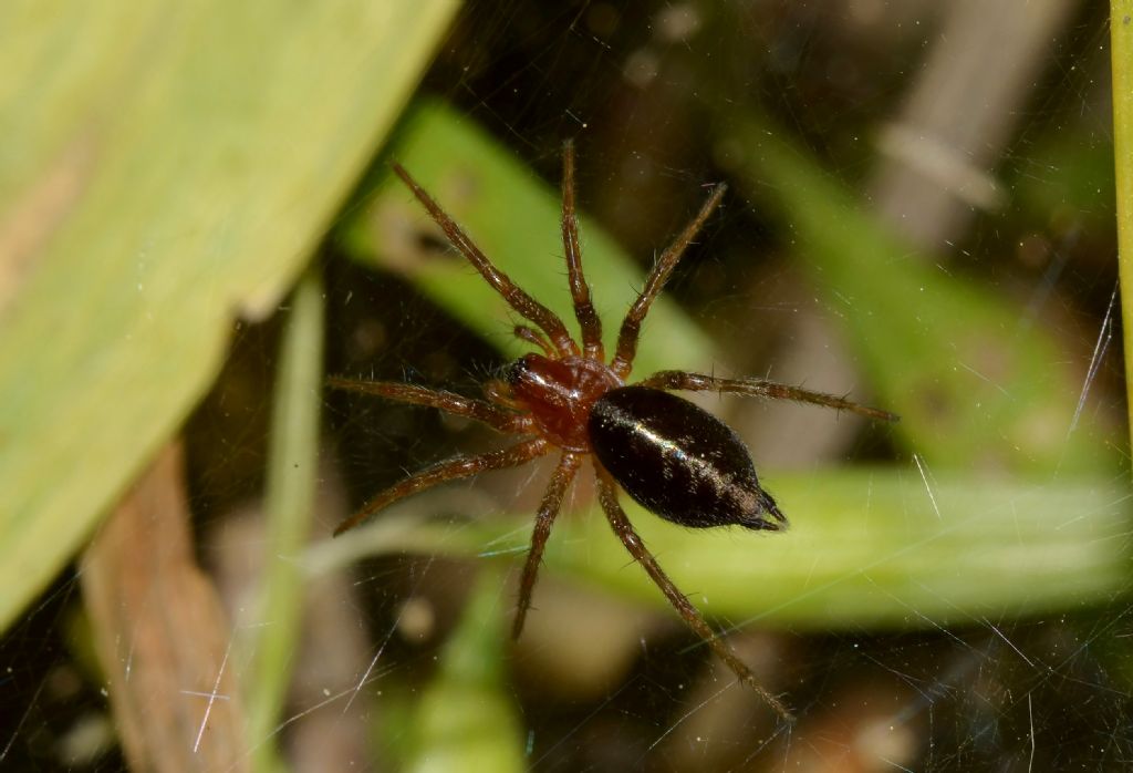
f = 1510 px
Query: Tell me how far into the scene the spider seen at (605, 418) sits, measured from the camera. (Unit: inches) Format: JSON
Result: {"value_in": 1.4}
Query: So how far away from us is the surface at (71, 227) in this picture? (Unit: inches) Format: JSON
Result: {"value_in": 1.3}
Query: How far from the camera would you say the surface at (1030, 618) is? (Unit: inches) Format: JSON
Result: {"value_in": 1.3}
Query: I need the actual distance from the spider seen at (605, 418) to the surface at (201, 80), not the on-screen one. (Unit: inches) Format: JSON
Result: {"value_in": 0.5}
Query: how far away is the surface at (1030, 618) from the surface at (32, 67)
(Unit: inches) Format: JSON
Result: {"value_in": 1.0}
